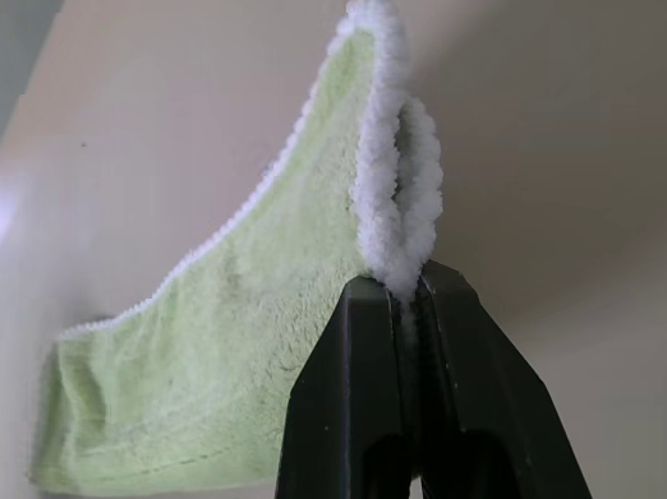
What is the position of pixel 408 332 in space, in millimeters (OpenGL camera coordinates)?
(12, -13, -78)

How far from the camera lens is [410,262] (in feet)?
0.27

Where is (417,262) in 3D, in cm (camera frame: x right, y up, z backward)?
(1.4, -0.2, -8.3)

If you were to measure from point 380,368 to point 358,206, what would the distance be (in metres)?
0.03

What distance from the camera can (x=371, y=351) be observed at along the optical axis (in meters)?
0.07

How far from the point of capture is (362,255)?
85 mm

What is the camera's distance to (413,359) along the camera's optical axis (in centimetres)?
7.5

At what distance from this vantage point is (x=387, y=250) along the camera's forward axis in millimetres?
83

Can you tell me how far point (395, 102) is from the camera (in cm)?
9.5

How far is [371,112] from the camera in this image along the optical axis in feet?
0.31

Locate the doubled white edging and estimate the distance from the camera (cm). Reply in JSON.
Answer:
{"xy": [394, 175], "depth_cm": 9.1}

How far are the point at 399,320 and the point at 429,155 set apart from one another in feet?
0.11

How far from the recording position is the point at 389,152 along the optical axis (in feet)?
0.30
